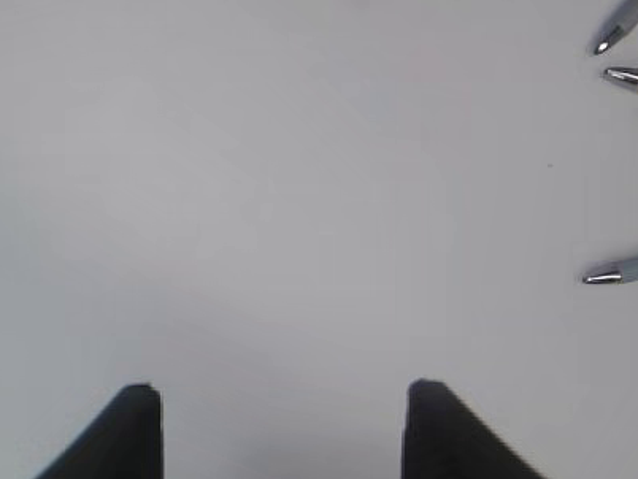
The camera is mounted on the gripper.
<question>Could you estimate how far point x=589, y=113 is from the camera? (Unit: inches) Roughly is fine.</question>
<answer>16in, roughly.</answer>
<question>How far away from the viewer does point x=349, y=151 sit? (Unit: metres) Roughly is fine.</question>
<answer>Depth: 0.39m.</answer>
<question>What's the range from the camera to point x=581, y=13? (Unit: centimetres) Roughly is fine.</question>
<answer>The depth is 41cm.</answer>
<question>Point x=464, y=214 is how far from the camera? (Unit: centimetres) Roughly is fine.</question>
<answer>Somewhere near 40cm.</answer>
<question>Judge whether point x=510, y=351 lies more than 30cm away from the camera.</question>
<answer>yes</answer>
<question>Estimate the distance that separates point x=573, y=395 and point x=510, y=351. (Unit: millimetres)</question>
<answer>That's roughly 40mm.</answer>
